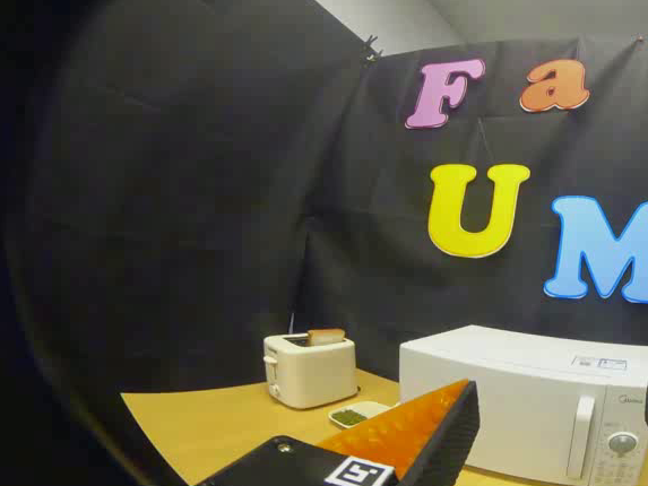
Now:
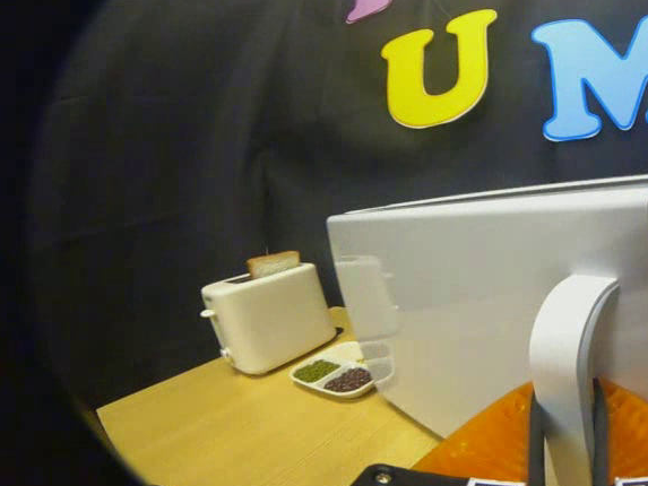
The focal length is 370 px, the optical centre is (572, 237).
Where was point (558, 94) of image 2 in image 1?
[561, 259]
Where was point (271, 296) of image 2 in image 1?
[323, 360]
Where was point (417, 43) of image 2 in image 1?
[462, 177]
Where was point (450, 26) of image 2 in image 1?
[491, 172]
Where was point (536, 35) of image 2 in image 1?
[555, 205]
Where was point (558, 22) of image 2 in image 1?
[574, 196]
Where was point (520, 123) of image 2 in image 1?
[528, 275]
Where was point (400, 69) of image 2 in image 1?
[444, 197]
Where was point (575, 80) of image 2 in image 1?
[576, 252]
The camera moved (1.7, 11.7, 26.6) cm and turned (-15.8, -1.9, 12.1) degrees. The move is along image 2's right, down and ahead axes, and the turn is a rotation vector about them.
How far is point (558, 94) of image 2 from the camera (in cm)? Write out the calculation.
Same point in image 1: (561, 259)
Lens distortion: too large to triangulate
Depth by eye ≈ 69.6 cm
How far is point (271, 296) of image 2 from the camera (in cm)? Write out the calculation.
Same point in image 1: (323, 360)
Lens distortion: too large to triangulate
Depth by eye ≈ 43.5 cm
